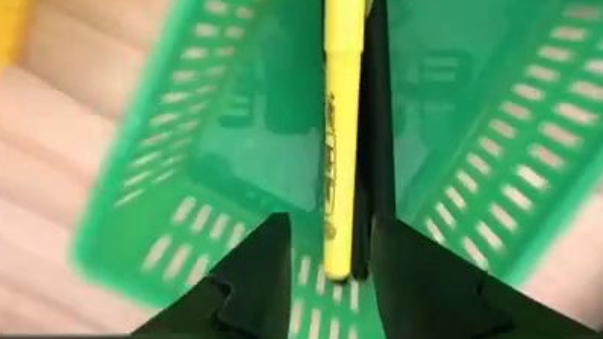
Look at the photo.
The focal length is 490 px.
estimated 3D distance, the yellow pen seen at (343, 71) to the green bin seen at (476, 55): 5.6 centimeters
pixel (147, 124) → pixel (258, 170) length: 6.3 centimeters
closest between the yellow pen seen at (343, 71) and pixel (164, 8): the yellow pen seen at (343, 71)
the green bin seen at (476, 55) distance to camera: 16.9 centimeters
which nearer pixel (194, 8) or pixel (262, 127): pixel (194, 8)
pixel (591, 87) distance from lens: 13.9 centimeters
pixel (147, 124) camera depth: 12.9 centimeters
pixel (258, 170) range from camera: 18.6 centimeters
